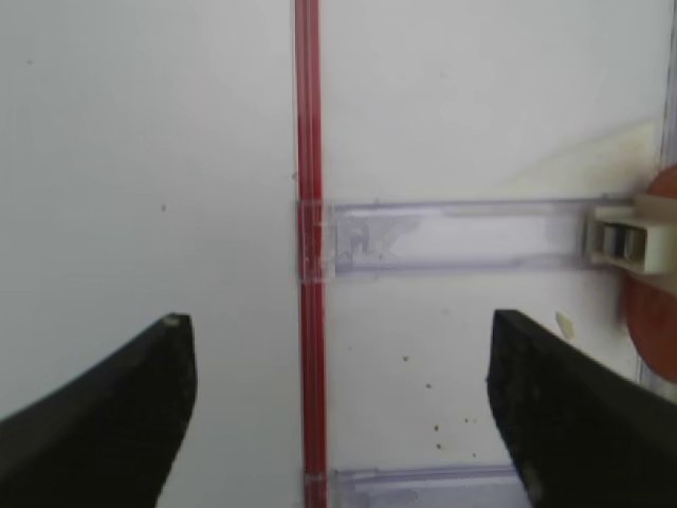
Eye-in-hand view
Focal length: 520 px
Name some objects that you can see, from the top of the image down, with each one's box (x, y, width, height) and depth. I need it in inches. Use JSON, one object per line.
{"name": "red strip", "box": [295, 0, 32, 508], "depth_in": 9.9}
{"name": "red round object", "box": [622, 165, 55, 218], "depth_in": 8.8}
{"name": "white plastic connector", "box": [586, 195, 91, 99], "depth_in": 8.0}
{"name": "clear plastic strip", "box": [331, 199, 298, 78], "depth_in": 9.5}

